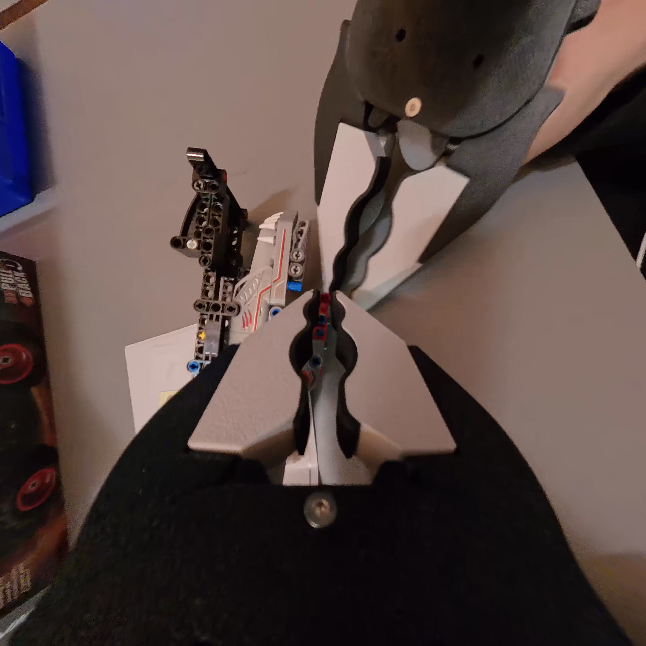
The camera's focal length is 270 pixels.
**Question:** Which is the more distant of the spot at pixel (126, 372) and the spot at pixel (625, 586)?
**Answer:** the spot at pixel (126, 372)

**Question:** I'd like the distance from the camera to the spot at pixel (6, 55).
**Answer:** 277 mm

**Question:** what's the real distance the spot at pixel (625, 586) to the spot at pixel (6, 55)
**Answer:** 652 mm

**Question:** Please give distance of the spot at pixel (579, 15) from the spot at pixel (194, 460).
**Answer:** 160 mm

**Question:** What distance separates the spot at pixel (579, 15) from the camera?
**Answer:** 79 mm

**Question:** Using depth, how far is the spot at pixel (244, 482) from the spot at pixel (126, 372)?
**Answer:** 218 mm

